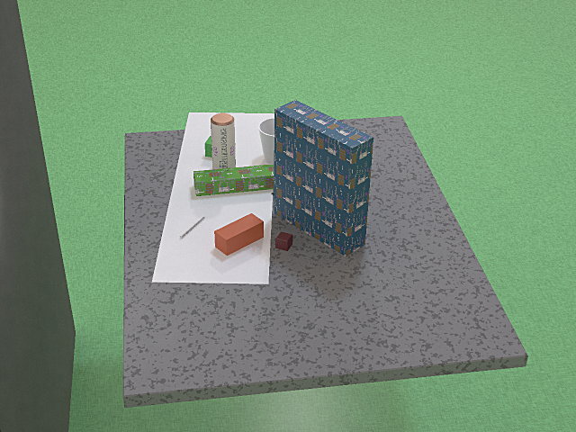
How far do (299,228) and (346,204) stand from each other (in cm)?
17.6

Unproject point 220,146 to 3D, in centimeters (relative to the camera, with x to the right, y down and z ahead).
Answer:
(-15.1, -15.5, 194.1)

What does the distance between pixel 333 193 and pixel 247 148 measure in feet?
1.478

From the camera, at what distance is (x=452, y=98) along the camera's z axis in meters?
3.690

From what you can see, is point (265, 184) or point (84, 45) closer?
point (265, 184)

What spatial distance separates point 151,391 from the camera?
1.443m

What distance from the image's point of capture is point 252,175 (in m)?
1.917

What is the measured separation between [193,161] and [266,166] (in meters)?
0.194

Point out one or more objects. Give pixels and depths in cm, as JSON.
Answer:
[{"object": "can", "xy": [223, 141], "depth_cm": 193.4}, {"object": "cube", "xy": [283, 241], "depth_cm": 174.5}]

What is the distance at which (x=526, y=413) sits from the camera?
7.428ft

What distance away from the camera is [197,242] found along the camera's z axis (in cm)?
177.8

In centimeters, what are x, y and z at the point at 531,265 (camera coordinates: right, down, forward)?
(77.4, 15.9, 276.7)

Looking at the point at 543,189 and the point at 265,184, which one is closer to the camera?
the point at 265,184

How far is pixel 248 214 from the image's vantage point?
179.1cm

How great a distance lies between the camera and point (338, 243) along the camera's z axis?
174.2 centimetres

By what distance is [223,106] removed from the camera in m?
3.609

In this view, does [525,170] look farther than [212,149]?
Yes

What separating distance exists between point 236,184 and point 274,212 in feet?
0.391
